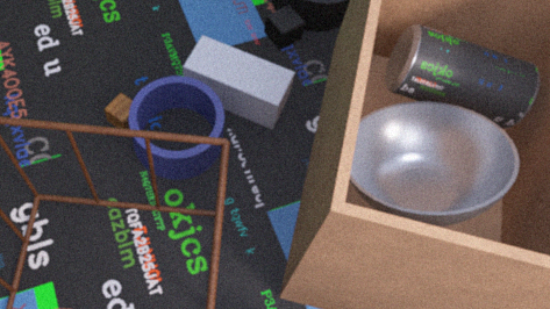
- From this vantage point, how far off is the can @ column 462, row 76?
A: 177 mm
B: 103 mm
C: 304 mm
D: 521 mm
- D: 521 mm
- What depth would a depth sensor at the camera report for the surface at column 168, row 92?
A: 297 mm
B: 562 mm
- B: 562 mm
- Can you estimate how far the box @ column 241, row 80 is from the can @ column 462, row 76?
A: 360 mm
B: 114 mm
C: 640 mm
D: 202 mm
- D: 202 mm
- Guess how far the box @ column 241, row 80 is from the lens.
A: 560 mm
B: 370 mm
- A: 560 mm
